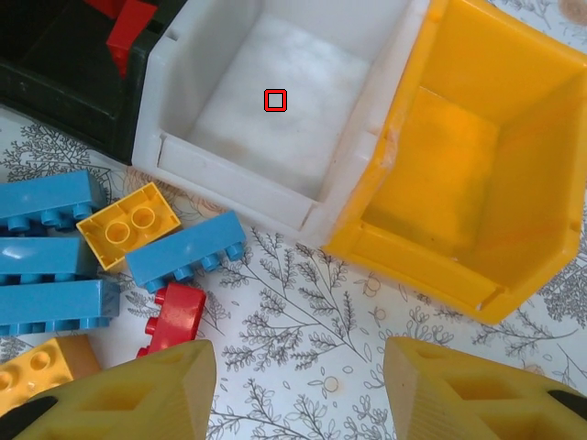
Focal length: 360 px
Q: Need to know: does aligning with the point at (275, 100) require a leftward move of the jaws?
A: yes
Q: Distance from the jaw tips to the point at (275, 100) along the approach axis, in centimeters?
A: 20.8 cm
